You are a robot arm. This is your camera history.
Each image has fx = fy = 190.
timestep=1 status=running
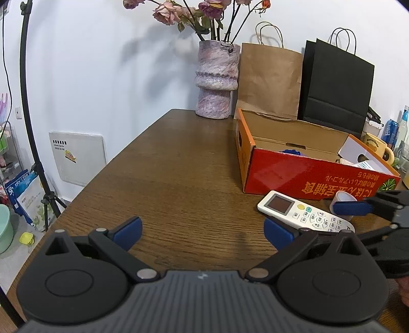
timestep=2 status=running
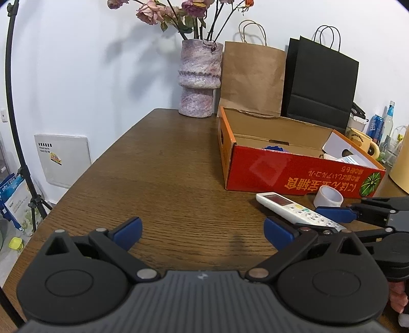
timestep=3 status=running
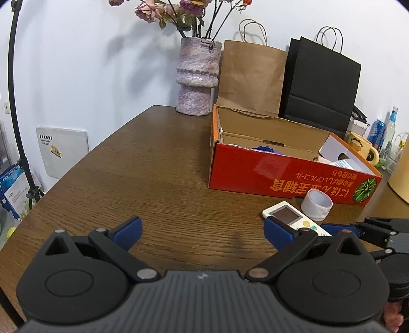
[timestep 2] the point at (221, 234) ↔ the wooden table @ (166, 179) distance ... 12.0 cm
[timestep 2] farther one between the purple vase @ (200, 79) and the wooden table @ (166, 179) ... The purple vase
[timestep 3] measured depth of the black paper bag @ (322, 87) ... 46.9 cm
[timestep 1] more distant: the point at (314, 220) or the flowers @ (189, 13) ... The flowers @ (189, 13)
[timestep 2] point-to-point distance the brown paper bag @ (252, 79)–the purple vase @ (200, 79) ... 17.2 cm
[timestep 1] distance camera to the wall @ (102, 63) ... 61.3 cm
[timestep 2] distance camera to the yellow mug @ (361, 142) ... 47.0 cm
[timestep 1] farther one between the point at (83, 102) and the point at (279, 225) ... The point at (83, 102)
